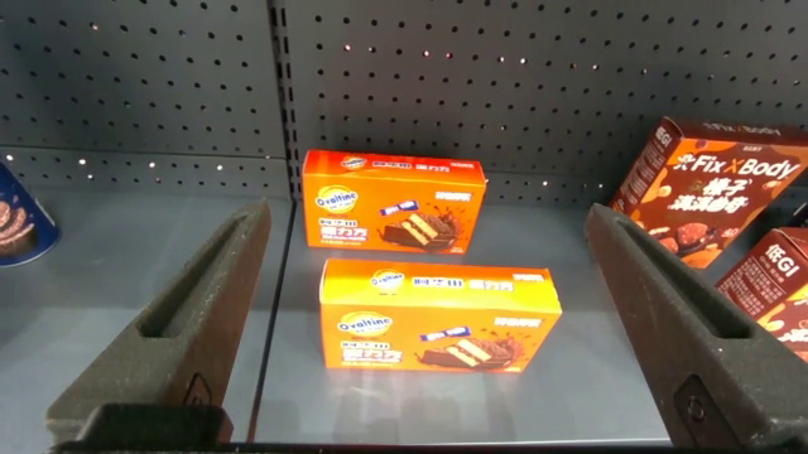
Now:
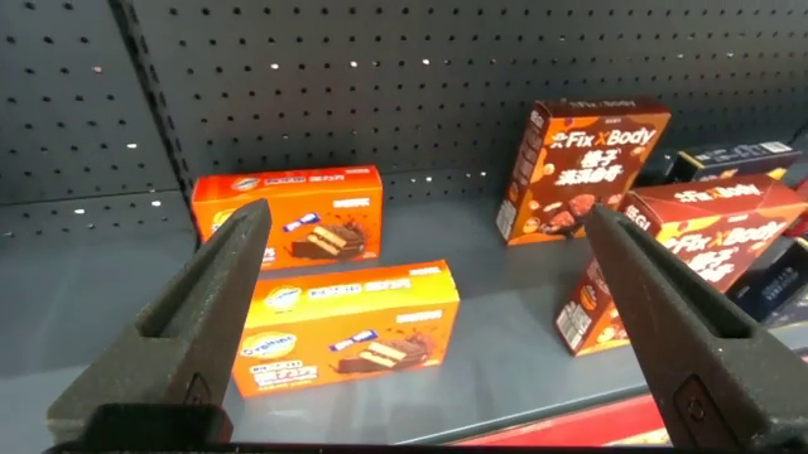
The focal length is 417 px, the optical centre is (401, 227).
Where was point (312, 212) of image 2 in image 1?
[412, 200]
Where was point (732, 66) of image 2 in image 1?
out of view
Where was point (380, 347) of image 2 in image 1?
[469, 345]
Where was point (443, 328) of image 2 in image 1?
[536, 337]
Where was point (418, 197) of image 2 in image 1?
[511, 199]
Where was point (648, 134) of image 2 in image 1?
[789, 168]
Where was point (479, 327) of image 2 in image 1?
[563, 342]
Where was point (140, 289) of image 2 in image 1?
hidden
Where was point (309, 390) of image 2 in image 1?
[390, 373]
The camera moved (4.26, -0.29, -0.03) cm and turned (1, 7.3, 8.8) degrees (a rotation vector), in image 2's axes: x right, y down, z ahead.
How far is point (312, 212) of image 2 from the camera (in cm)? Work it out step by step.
Match in image 1: (412, 200)
Lens distortion: small
With the camera's turn undone = (412, 200) rotated by (-1, -7.3, -8.8) degrees = (355, 210)
Parallax in x = 355 - 312 = 43 px
Pixels from centre = 355 - 401 = -46 px
Depth = (focal length * move right - pixels from centre * move ahead) / parallax = (417 * 4.26 - (-46) * (-0.03)) / 43 = (1776.42 - 1.38) / 43 = 1775.04 / 43 = 41.3 cm
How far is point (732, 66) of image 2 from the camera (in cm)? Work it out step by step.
Match in image 1: out of view, so can't triangulate
Estimated depth ~ 52.5 cm
